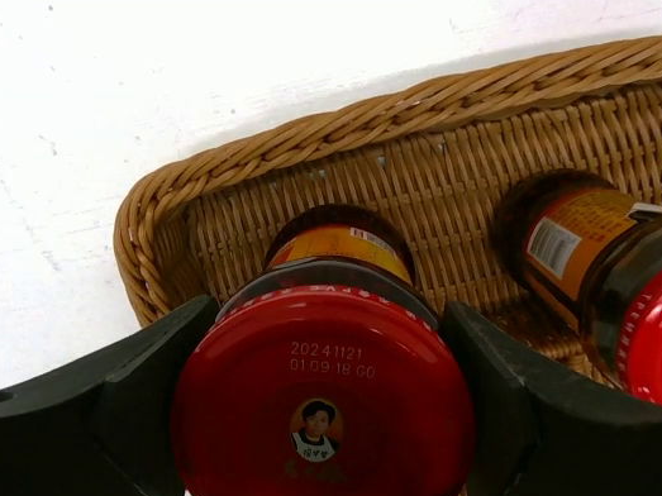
Let me know how far beyond the point at 310,392 the point at 217,66 sits along the viewing direction. Give it in mm. Answer: Around 146 millimetres.
Depth of the point at 481,43 from the viewer, in mm? Answer: Around 244 millimetres.
The point at 66,90 is how far from the camera, in mm? Answer: Around 247 millimetres.
The point at 412,478 to the point at 66,90, how far, in mm? Answer: Around 242 millimetres.
Tell me: the point at 627,357 or the point at 412,478, which is nearer the camera? Answer: The point at 412,478.
